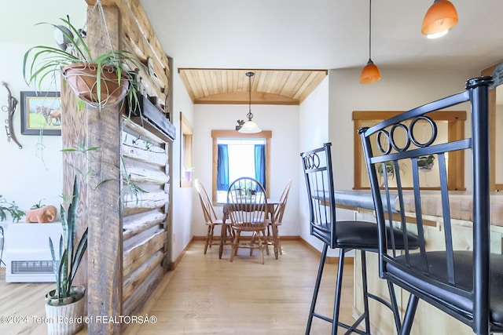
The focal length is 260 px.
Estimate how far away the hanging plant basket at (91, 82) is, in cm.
128.0
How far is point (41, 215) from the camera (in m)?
2.447
